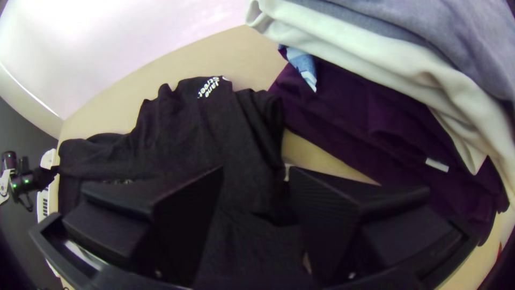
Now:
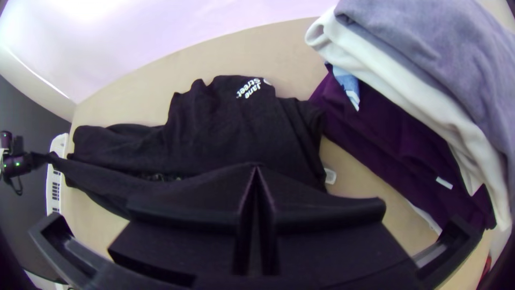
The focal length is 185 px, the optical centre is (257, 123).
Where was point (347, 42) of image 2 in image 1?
[284, 12]
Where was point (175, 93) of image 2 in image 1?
[145, 100]
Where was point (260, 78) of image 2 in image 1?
[220, 76]
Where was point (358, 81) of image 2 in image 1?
[312, 59]
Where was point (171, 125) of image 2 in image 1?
[138, 130]
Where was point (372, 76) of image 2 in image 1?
[320, 45]
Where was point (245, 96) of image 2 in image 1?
[206, 95]
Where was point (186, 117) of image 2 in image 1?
[151, 121]
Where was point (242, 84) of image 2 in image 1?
[203, 83]
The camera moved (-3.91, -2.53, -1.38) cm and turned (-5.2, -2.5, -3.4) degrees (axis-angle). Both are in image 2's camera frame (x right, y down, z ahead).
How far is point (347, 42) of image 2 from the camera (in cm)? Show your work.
In image 1: (284, 12)
Lens distortion: too large to triangulate
Depth ≈ 11.6 cm
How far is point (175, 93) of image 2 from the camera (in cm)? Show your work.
In image 1: (145, 100)
Lens distortion: too large to triangulate
Depth ≈ 29.1 cm
